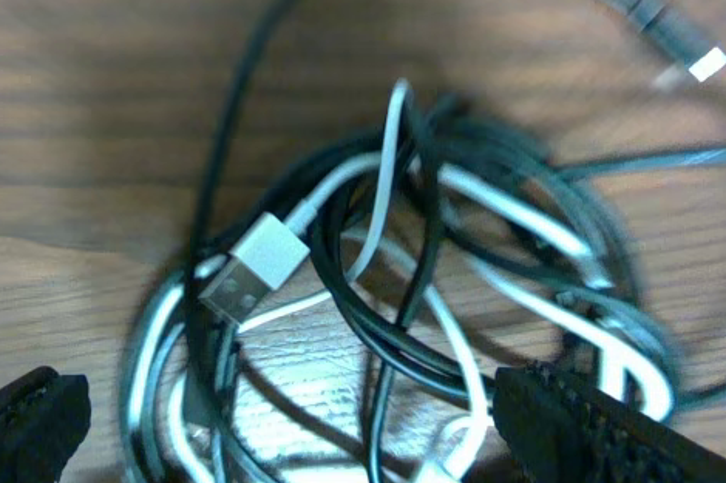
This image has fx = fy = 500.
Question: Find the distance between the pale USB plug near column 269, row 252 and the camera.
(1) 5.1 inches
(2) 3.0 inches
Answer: 1

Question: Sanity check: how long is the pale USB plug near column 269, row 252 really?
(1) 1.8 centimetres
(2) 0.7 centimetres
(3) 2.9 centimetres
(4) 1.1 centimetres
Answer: 3

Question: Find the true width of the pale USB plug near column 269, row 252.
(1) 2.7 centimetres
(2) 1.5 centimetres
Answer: 2

